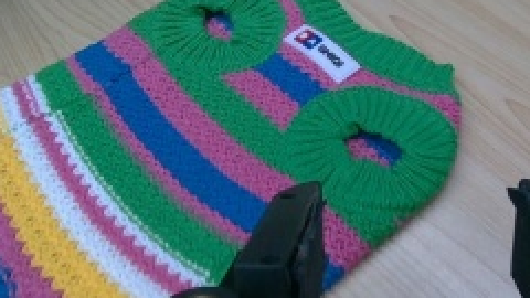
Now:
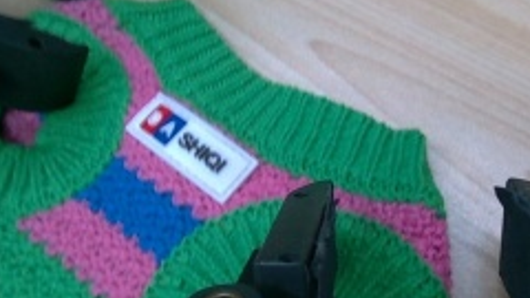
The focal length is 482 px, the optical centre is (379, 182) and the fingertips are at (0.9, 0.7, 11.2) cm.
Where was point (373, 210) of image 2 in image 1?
[421, 97]
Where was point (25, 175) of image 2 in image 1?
[223, 53]
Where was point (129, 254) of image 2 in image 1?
[283, 100]
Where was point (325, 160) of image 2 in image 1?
[398, 71]
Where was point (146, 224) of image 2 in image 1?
[294, 86]
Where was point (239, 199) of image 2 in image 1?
[348, 84]
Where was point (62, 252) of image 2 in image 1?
[245, 93]
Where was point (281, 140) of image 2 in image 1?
[374, 59]
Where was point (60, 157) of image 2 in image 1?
[244, 48]
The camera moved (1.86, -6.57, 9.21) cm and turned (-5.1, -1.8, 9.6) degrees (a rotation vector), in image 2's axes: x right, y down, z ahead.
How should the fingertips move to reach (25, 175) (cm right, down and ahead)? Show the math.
Same point in image 1: (223, 53)
Lens distortion: small
Corrected for the turn = (223, 53) rotated by (5.1, 1.8, -9.6) degrees = (213, 35)
Disparity in x = 213 - 25 = 188 px
Pixels from centre = 213 - 379 = -166 px
Depth = (focal length * move right - pixels from centre * move ahead) / disparity = (482 * 1.86 - (-166) * 9.21) / 188 = (896.52 - (-1528.86)) / 188 = 2425.38 / 188 = 12.9 cm
Right of the camera = (x - centre x) * depth / focal length = (25 - 379) * 12.9 / 482 = -9.5 cm
Down from the camera = (y - centre y) * depth / focal length = (175 - 182) * 12.9 / 482 = -0.2 cm
From the fingertips = (right, down, depth) - fingertips = (-9.5, -0.2, 12.9) - (0.9, 0.7, 11.2) = (-10.4, -0.9, 1.7) cm
Between the fingers? no
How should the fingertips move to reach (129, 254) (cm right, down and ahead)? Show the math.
Same point in image 1: (283, 100)
Lens distortion: small
Corrected for the turn = (283, 100) rotated by (5.1, 1.8, -9.6) degrees = (281, 72)
Disparity in y = 72 - 254 = -182 px
Pixels from centre = 72 - 182 = -110 px
Depth = (focal length * move down - pixels from centre * move ahead) / disparity = (482 * (-6.57) - (-110) * 9.21) / (-182) = (-3166.74 - (-1013.1)) / (-182) = -2153.64 / (-182) = 11.8 cm
Right of the camera = (x - centre x) * depth / focal length = (129 - 379) * 11.8 / 482 = -6.1 cm
Down from the camera = (y - centre y) * depth / focal length = (254 - 182) * 11.8 / 482 = 1.8 cm
From the fingertips = (right, down, depth) - fingertips = (-6.1, 1.8, 11.8) - (0.9, 0.7, 11.2) = (-7.0, 1.1, 0.6) cm
Between the fingers? no
